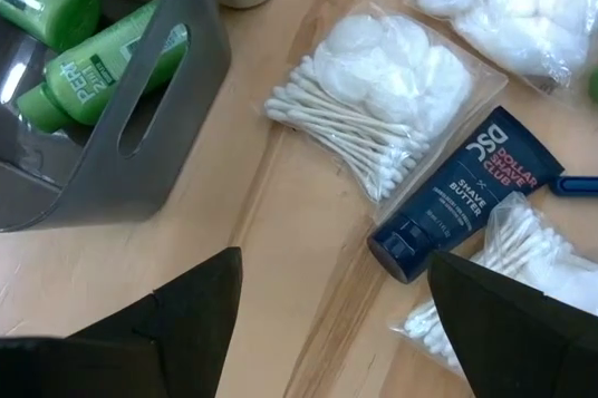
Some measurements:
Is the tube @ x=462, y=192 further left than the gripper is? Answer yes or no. no
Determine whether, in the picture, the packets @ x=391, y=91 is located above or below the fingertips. The packets @ x=391, y=91 appears above the fingertips in the picture.
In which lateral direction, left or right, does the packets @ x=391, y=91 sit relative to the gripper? The packets @ x=391, y=91? right.
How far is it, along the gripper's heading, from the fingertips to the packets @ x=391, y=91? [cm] 8.6 cm more.
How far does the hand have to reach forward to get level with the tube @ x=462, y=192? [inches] 2.4 in or so.
